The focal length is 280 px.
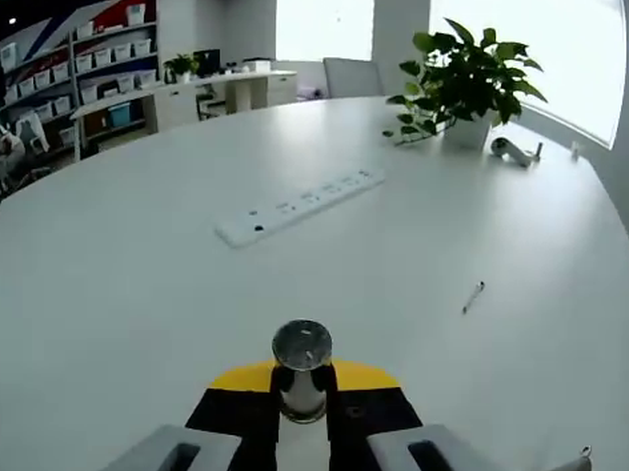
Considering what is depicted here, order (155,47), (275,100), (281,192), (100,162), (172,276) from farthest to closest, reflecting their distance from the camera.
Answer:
1. (155,47)
2. (275,100)
3. (100,162)
4. (281,192)
5. (172,276)

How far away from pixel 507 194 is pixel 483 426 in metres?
0.454

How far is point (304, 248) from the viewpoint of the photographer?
11.76 inches

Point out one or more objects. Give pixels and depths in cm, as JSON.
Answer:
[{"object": "bare metal pin", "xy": [304, 367], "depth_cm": 8.5}, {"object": "potted plant", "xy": [465, 79], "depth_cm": 55.4}]

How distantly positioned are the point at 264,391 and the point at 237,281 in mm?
180

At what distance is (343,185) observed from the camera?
0.417m

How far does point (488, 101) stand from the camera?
0.544 meters

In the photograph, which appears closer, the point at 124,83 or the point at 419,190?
the point at 419,190

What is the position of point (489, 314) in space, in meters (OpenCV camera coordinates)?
(0.172, 0.076, 0.230)

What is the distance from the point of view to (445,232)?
0.337 metres

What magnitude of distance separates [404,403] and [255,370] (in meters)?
0.056

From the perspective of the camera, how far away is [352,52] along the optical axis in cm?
264.0

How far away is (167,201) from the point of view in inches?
14.51

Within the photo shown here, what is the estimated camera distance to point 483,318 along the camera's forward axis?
0.226 m

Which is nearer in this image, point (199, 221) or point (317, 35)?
point (199, 221)

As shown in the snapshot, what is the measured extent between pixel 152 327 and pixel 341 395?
0.625ft

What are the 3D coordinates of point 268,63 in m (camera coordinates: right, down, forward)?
(-0.549, -2.178, 3.044)

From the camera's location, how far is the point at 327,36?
2.753 m
